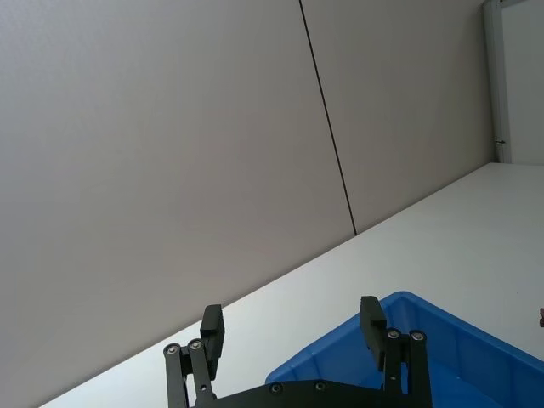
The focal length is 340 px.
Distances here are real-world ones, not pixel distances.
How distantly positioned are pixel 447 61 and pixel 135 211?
67.2cm

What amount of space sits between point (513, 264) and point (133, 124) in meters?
0.554

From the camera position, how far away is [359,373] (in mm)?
338

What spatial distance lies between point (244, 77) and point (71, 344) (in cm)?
45.3

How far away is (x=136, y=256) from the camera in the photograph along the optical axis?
477mm

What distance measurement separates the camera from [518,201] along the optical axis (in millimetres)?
607

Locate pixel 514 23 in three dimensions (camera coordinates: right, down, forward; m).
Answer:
(0.470, -0.342, 0.647)

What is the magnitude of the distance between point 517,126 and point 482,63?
158mm

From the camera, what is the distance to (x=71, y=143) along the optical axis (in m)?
0.422

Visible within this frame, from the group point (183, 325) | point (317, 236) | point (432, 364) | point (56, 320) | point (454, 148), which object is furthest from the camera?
point (454, 148)

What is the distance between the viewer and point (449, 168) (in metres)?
0.752

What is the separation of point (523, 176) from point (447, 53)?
301mm

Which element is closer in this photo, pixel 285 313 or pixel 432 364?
pixel 432 364

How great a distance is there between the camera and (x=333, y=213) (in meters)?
0.629

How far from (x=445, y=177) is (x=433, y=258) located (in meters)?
0.308

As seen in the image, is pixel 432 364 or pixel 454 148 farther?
pixel 454 148

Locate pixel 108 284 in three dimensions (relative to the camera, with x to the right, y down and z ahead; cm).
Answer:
(-23.0, 11.9, 46.4)

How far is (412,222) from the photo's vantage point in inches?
25.25

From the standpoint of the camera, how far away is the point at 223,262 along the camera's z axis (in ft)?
1.779

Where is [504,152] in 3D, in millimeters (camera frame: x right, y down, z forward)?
(527, -106, 756)

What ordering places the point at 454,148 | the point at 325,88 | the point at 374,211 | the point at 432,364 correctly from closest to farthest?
the point at 432,364, the point at 325,88, the point at 374,211, the point at 454,148

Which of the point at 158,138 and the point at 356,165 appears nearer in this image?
the point at 158,138

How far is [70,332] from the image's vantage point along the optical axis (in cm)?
45.0
